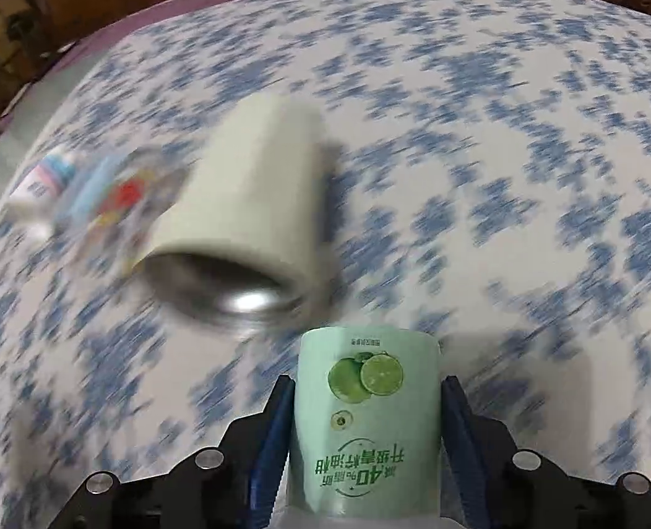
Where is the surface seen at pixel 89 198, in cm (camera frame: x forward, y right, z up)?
(26.5, -19.3, 5.7)

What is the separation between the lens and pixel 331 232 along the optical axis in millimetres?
241

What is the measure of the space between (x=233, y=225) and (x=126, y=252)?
183 millimetres

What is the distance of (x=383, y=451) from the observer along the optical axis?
0.09 metres

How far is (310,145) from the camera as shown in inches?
8.36

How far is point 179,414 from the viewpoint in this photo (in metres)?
0.21

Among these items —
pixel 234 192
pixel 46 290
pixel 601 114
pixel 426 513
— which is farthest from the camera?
pixel 46 290

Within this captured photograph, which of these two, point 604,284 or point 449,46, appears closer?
point 604,284

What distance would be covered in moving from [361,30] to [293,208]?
0.31m

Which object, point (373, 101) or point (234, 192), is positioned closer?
point (234, 192)

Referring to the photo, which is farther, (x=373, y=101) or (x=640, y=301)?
(x=373, y=101)

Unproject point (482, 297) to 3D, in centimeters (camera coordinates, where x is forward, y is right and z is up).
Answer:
(19.7, 8.6, -1.7)

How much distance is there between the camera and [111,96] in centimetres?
46.3

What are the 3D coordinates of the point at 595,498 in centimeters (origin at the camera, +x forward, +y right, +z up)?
(5.7, 5.9, -5.2)

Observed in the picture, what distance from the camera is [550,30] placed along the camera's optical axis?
317 mm

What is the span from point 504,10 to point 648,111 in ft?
0.72

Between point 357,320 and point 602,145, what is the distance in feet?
0.76

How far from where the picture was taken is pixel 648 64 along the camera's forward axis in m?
0.27

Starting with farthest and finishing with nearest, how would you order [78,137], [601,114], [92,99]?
[92,99]
[78,137]
[601,114]

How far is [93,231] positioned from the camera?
21.7 cm

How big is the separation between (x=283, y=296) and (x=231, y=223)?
68mm

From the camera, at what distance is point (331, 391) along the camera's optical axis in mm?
98

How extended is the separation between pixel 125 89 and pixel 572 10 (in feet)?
2.04
